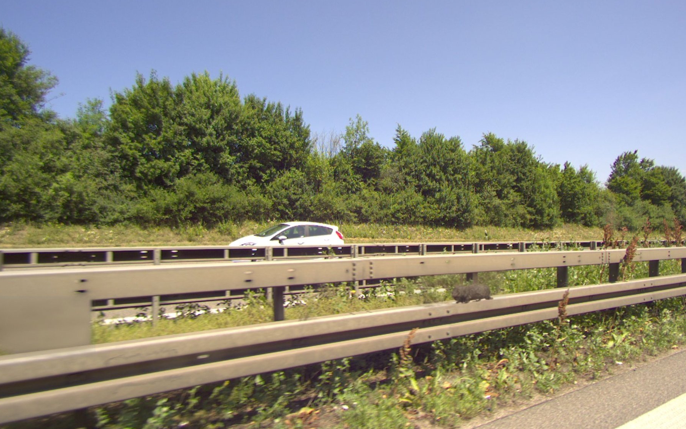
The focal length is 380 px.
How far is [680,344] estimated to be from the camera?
4693 mm

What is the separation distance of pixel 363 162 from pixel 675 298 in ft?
92.3

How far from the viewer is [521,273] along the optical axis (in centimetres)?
572

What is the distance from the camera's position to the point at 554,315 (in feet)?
14.0

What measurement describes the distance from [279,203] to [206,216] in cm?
513

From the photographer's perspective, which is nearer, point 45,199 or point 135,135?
point 45,199

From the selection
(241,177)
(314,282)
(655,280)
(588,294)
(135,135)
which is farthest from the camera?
(241,177)

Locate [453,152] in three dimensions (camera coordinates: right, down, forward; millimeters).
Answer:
(10805, -5801, 36805)

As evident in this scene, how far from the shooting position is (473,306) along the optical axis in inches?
140

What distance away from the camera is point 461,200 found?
1408 inches

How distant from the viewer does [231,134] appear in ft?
87.5

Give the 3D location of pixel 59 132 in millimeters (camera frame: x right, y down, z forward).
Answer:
(-16456, -4586, 22022)

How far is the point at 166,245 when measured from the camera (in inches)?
175

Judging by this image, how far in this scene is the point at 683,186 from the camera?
59.9m

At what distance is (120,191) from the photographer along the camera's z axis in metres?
23.4

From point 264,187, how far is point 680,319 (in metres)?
25.5

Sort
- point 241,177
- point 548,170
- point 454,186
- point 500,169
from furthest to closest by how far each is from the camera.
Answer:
point 548,170 → point 500,169 → point 454,186 → point 241,177

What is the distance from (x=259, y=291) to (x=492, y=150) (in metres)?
45.5

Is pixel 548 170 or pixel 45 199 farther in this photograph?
pixel 548 170

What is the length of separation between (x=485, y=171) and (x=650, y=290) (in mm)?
36825

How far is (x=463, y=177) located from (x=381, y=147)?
10239 mm

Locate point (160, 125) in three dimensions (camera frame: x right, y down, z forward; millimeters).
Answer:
(-11993, -5581, 24835)

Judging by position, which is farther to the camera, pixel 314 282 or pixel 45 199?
pixel 45 199
